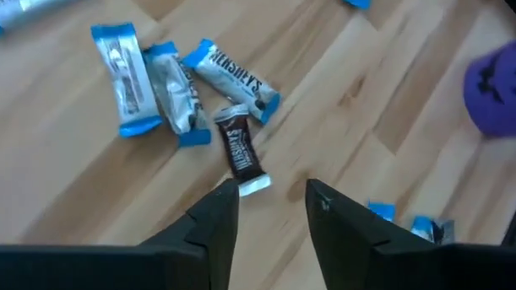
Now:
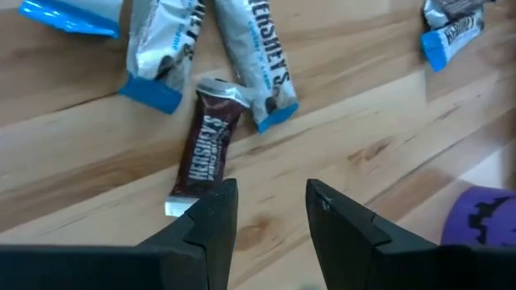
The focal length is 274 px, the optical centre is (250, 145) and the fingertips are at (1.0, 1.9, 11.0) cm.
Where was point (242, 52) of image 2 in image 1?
[226, 87]
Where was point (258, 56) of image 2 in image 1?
[236, 84]
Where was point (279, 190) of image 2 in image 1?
[302, 150]
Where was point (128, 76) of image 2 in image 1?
[178, 136]
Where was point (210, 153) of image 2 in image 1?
[241, 150]
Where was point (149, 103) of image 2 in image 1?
[195, 144]
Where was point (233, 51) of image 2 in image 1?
[221, 89]
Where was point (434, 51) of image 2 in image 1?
out of view
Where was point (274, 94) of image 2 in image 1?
[258, 97]
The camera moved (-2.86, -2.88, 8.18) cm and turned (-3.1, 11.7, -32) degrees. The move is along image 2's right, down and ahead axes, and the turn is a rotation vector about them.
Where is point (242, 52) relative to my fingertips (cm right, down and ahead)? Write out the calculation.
Match in image 1: (226, 87)
Lens distortion: small
With the camera's turn undone = (226, 87) rotated by (3.1, -11.7, 32) degrees = (211, 51)
Disparity in x = 211 − 242 = -31 px
Pixels from centre = 211 − 250 = -39 px
Depth = (focal length × move right − pixels from centre × move ahead) / disparity = (274 × (-2.86) − (-39) × 8.18) / (-31) = (-783.64 − (-319.02)) / (-31) = -464.62 / (-31) = 15.0 cm
Right of the camera = (x − centre x) × depth / focal length = (242 − 250) × 15.0 / 274 = -0.4 cm
Down from the camera = (y − centre y) × depth / focal length = (52 − 145) × 15.0 / 274 = -5.1 cm
From the fingertips = (right, down, depth) − fingertips = (-0.4, -5.1, 15.0) − (1.0, 1.9, 11.0) = (-1.4, -7.0, 4.0) cm
Between the fingers? no
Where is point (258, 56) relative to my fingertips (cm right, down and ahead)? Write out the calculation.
Match in image 1: (236, 84)
Lens distortion: small
With the camera's turn undone = (236, 84) rotated by (3.1, -11.7, 32) degrees = (221, 54)
Disparity in x = 221 − 258 = -37 px
Pixels from centre = 221 − 250 = -29 px
Depth = (focal length × move right − pixels from centre × move ahead) / disparity = (274 × (-2.86) − (-29) × 8.18) / (-37) = (-783.64 − (-237.22)) / (-37) = -546.42 / (-37) = 14.8 cm
Right of the camera = (x − centre x) × depth / focal length = (258 − 250) × 14.8 / 274 = 0.4 cm
Down from the camera = (y − centre y) × depth / focal length = (56 − 145) × 14.8 / 274 = -4.8 cm
From the fingertips = (right, down, depth) − fingertips = (0.4, -4.8, 14.8) − (1.0, 1.9, 11.0) = (-0.6, -6.7, 3.8) cm
Between the fingers? no
